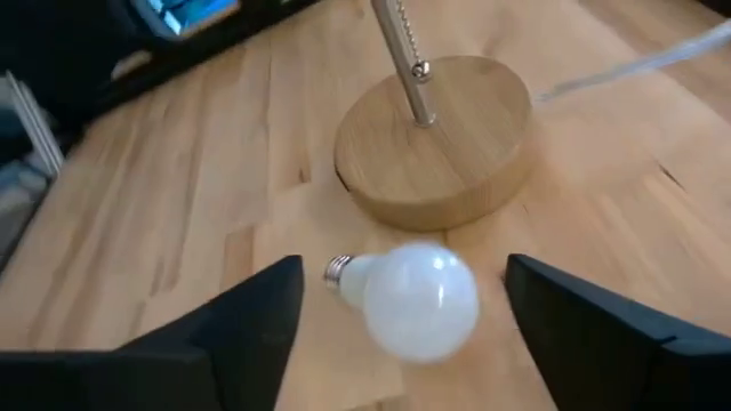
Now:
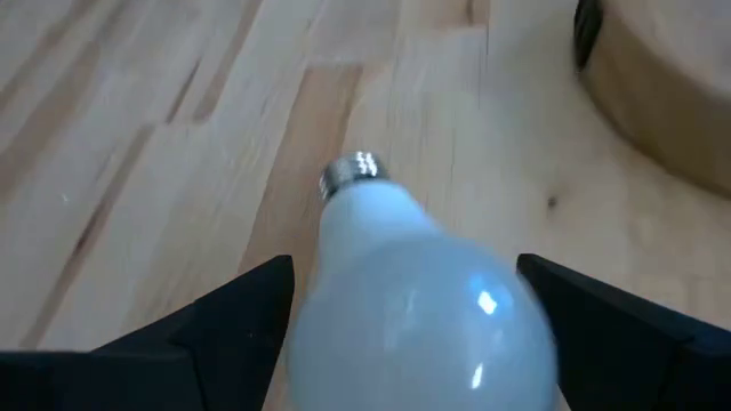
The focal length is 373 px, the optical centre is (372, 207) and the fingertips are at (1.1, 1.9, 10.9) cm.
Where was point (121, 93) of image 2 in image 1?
[118, 288]
